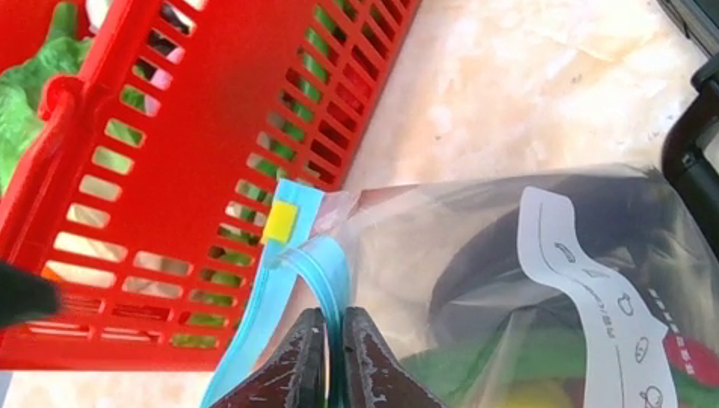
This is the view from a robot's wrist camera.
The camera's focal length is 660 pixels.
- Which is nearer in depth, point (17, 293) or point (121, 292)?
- point (17, 293)
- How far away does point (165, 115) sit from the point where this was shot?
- about 0.345 metres
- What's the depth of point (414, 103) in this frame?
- about 0.494 metres
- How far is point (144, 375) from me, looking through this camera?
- about 0.562 metres
